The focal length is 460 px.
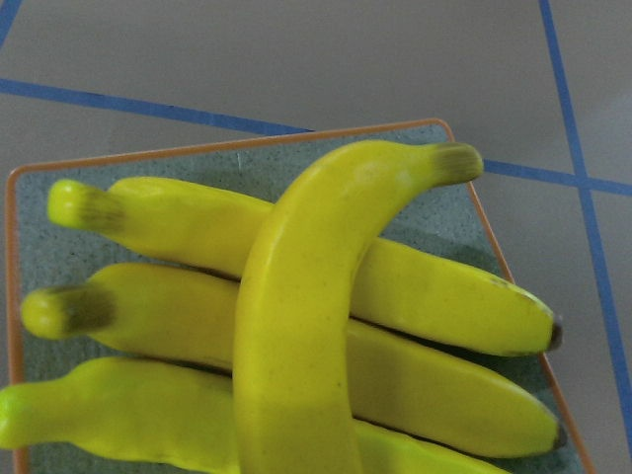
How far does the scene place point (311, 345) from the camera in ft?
0.439

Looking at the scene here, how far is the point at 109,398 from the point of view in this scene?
0.142m

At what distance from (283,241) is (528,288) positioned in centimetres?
21.0

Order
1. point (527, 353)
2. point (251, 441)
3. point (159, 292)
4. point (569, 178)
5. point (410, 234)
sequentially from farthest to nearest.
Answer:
point (569, 178), point (410, 234), point (527, 353), point (159, 292), point (251, 441)

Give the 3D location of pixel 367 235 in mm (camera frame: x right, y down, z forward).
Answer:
(17, -1, 149)

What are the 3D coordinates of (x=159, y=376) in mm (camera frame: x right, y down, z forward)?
(-52, 46, 151)

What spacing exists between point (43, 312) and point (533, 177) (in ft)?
1.017

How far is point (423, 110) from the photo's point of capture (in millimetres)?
329

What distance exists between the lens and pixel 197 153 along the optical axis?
21.4 centimetres

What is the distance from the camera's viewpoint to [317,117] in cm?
30.7

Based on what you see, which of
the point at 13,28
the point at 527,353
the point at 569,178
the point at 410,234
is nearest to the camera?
the point at 527,353

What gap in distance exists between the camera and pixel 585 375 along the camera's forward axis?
274 mm

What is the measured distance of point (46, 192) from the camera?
0.614 feet

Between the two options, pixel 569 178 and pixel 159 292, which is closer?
pixel 159 292

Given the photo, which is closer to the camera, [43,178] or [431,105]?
[43,178]

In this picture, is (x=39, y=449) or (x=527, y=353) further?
(x=527, y=353)

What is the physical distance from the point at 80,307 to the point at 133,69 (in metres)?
0.206

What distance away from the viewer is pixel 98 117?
0.274 meters

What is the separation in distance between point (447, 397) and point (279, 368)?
7.3cm

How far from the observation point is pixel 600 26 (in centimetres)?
41.0

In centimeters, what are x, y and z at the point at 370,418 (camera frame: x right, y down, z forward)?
(2.0, 6.4, 16.3)

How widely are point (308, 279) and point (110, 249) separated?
0.336ft

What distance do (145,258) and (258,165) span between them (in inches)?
2.78
